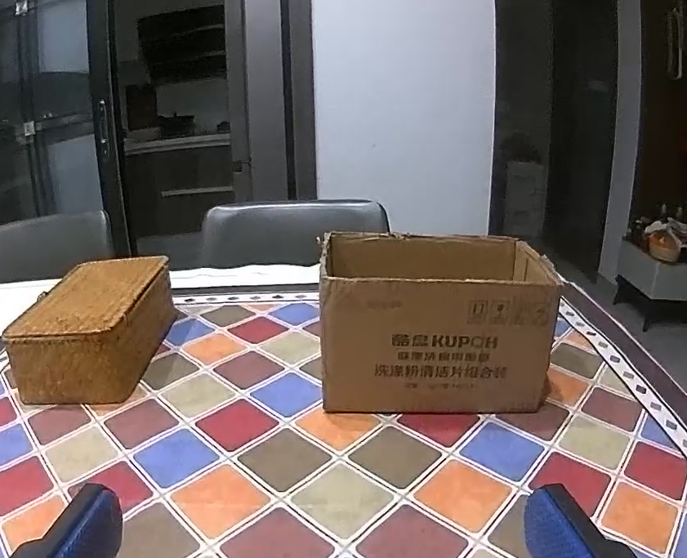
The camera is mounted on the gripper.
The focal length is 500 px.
[request] What's the depth to the spot at (598, 224)? Use cm.
[reply] 286.1 cm
[request] Camera-to-spot at (619, 229) range? Use cm.
[reply] 258.1 cm
[request] Which of the two, the spot at (464, 173) or the spot at (381, 427), is further from the camera?
[reply] the spot at (464, 173)
[request] 56 cm — is the spot at (580, 475) closer than that to the camera? Yes or no?
[reply] yes
[request] How far away does the spot at (88, 396) sit from the point where this was shot? Use cm.
[reply] 51.0 cm
[request] Please give distance of the spot at (580, 475) from the spot at (619, 229). Use cm.
[reply] 261.4 cm
